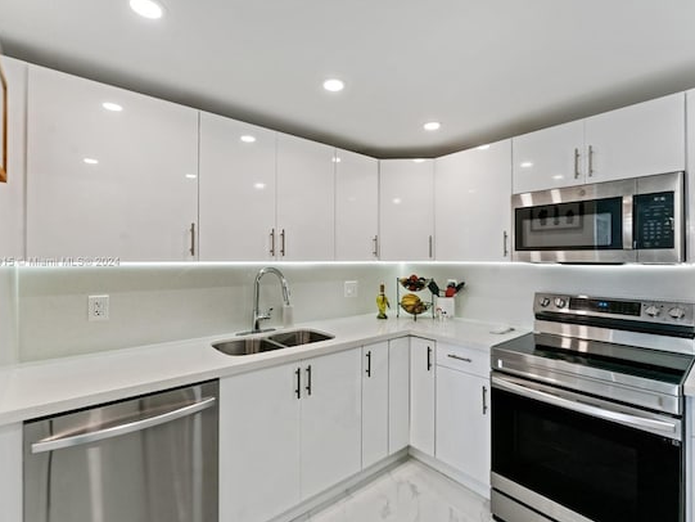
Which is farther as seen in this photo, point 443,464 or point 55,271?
point 443,464

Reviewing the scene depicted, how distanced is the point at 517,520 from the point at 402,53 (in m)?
2.35

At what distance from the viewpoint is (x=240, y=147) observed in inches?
82.4

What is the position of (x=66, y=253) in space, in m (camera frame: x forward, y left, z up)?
(1.60, 1.19, 0.03)

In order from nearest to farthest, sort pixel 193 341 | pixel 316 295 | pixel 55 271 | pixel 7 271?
pixel 7 271
pixel 55 271
pixel 193 341
pixel 316 295

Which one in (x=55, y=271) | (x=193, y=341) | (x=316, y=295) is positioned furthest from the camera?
(x=316, y=295)

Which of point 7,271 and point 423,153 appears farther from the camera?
point 423,153

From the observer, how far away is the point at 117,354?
1.90 meters

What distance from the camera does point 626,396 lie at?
147 cm

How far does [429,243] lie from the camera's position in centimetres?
274

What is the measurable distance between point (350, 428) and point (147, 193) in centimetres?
170

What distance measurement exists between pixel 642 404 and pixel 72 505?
2.24 m

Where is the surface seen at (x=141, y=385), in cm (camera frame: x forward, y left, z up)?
(147, 81, -49)

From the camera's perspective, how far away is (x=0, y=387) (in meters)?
1.33

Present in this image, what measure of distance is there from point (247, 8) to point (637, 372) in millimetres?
2142

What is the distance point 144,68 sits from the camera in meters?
1.73

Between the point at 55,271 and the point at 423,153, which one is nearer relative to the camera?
the point at 55,271

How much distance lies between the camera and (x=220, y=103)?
208 centimetres

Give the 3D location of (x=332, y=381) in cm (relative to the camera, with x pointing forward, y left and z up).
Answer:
(207, 8, -69)

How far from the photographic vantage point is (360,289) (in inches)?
122

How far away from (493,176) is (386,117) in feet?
2.66

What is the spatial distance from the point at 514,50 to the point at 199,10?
4.09ft

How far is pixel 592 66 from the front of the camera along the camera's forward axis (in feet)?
5.17
